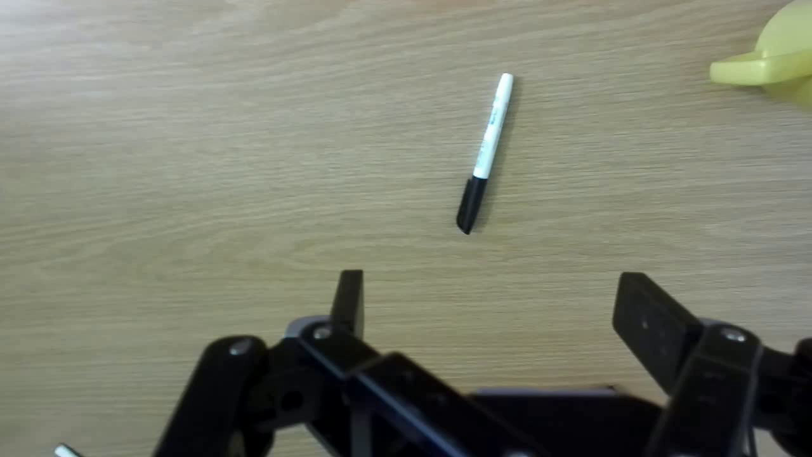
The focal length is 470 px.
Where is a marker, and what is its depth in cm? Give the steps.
Pixel: (488, 153)
Endpoints: (462, 231), (511, 74)
Span in pixels = sqrt((511 - 462)**2 + (231 - 74)**2) = 164 px
True span ~ 13.7 cm
Distance = focal length * true span / span in pixels = 470 * 13.7 / 164 = 39.3 cm
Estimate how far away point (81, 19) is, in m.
0.364
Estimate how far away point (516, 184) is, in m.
0.413
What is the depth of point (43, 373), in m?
0.476
